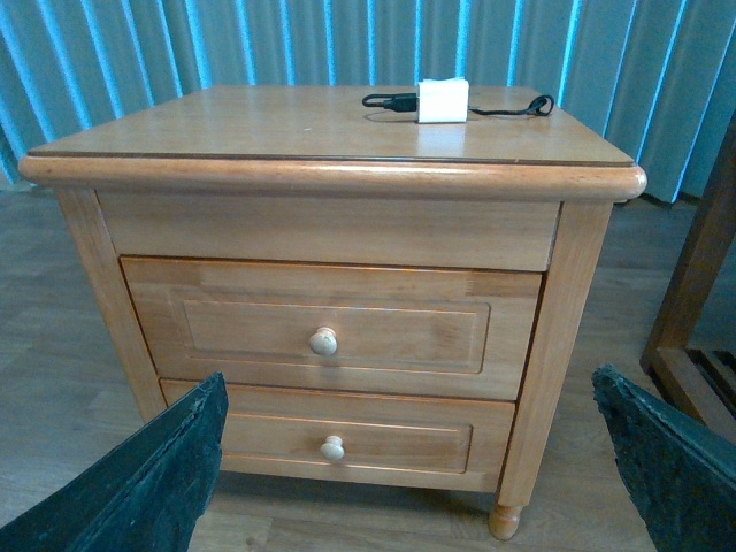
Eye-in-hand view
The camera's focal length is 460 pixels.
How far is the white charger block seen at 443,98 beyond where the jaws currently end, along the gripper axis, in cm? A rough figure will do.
38 centimeters
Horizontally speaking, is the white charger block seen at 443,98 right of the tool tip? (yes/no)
yes
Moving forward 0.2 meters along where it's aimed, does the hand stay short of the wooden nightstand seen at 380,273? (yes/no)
yes
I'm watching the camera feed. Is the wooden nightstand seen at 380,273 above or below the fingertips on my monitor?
above
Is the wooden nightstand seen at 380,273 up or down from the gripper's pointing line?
down
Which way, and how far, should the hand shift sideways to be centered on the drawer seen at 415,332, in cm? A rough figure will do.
right: 3 centimeters
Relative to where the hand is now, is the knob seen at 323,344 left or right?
left
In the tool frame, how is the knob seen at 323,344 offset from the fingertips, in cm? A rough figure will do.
left: 5 centimeters, down: 19 centimeters, forward: 26 centimeters
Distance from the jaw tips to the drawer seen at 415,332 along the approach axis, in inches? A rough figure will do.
10 inches
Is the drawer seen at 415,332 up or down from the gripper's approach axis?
down
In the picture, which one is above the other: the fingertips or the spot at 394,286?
the spot at 394,286
